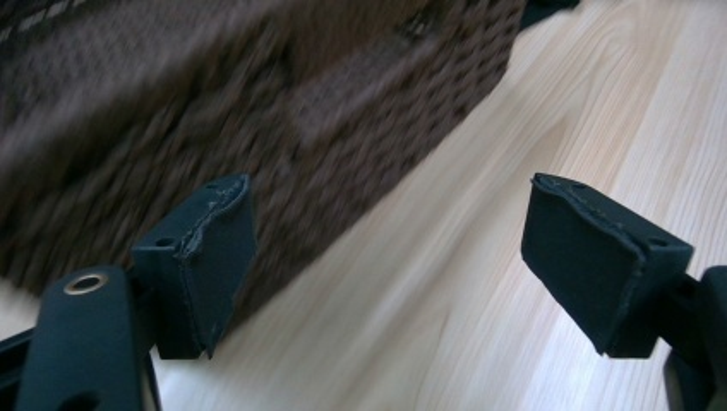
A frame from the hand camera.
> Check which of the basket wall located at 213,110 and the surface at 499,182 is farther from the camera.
the surface at 499,182
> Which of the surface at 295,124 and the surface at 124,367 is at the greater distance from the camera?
the surface at 295,124
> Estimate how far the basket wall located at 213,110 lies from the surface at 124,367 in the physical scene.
approx. 82 mm
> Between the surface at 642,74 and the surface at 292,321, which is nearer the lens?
the surface at 292,321
